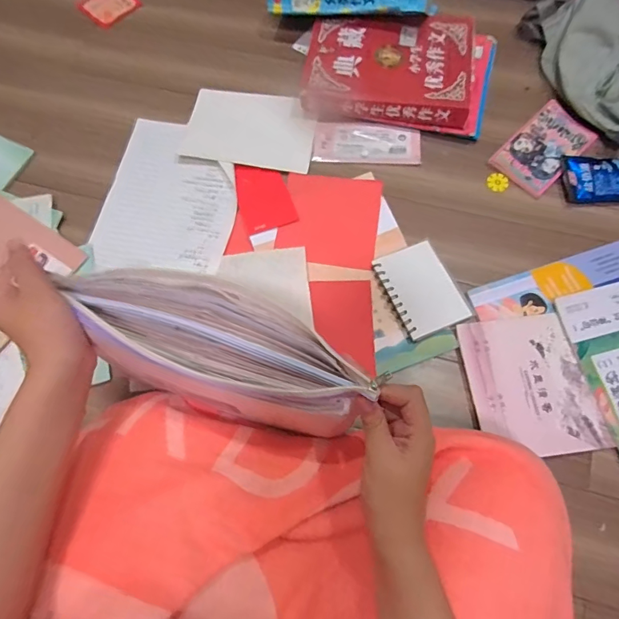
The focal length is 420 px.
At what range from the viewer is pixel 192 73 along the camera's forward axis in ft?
2.548

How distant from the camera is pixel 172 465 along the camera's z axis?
407 mm

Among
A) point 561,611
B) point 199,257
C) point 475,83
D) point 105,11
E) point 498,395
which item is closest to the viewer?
point 561,611

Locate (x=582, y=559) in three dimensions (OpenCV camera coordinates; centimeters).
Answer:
(31.4, 28.8, 48.4)

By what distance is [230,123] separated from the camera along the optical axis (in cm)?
69.4

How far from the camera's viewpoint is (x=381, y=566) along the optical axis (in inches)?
12.88

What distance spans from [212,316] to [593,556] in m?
0.510

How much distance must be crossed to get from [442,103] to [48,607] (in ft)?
2.461

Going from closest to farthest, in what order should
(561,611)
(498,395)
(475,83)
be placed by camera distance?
(561,611) < (498,395) < (475,83)

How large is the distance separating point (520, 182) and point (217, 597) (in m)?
0.657

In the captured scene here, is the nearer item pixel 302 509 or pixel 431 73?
pixel 302 509

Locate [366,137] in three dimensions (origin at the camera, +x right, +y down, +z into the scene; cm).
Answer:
(9.1, -27.6, 67.6)

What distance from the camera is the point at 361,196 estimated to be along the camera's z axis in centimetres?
63.7

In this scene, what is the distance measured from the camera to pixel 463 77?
647 mm

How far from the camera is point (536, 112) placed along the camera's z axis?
0.675 meters

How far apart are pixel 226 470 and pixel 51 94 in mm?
681

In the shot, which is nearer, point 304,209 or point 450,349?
point 450,349

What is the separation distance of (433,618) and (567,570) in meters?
0.163

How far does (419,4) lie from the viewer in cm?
64.4

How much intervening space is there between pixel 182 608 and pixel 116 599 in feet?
0.172

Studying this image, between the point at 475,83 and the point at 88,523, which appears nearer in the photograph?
the point at 88,523

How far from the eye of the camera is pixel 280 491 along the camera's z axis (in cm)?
42.2

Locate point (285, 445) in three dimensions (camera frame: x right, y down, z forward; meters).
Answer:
(-0.026, 0.143, 0.442)
